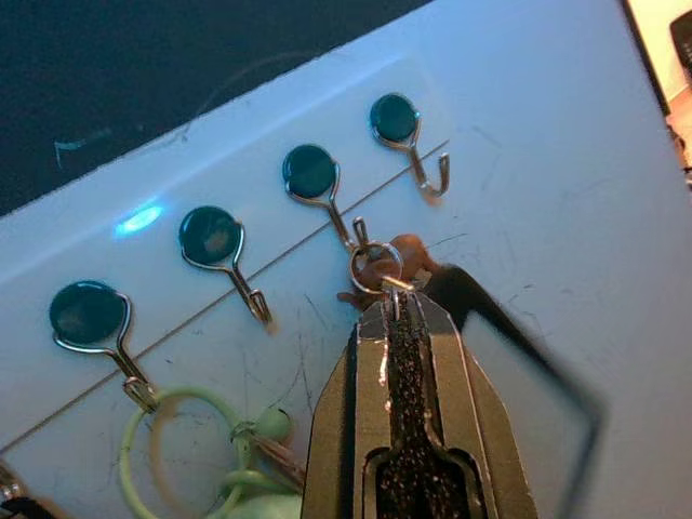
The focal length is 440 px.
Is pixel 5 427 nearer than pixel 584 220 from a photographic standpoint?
Yes

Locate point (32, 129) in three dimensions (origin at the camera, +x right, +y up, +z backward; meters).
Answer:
(-0.094, 0.038, -0.130)

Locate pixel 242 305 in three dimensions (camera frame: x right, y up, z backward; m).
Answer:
(-0.033, -0.016, -0.138)

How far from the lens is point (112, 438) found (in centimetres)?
12.3

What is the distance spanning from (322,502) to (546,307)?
14.9 centimetres

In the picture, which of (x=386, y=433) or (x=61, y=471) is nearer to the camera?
(x=386, y=433)

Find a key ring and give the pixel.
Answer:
[374,266]

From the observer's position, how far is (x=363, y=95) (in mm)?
161

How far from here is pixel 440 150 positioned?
0.17 m

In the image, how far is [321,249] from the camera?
14.9cm

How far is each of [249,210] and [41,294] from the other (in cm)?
6.3

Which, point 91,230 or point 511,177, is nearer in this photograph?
point 91,230

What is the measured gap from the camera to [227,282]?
13.8 centimetres

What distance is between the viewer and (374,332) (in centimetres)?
8.9

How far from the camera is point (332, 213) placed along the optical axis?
0.15 m

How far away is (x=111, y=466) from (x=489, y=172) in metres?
0.17

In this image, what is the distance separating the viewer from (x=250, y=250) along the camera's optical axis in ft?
0.46

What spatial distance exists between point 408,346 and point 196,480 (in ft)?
0.28
